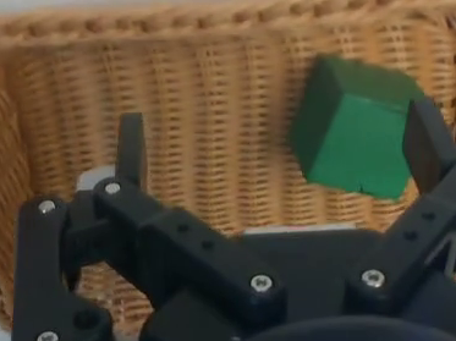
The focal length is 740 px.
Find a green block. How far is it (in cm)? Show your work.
Position in the image: (350, 146)
Opposite edges: (341, 189), (371, 64)
Size in pixels = √((371 − 341)² + (189 − 64)²) = 129 px
Real size ≈ 6.7 cm
Depth = focal length × real size ÷ size in pixels = 740 × 6.7 ÷ 129 = 38.4 cm
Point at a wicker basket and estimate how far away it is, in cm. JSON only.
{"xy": [146, 17], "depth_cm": 31.9}
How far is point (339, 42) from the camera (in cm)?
38.3
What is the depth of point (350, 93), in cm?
33.9
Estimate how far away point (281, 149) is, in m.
0.42
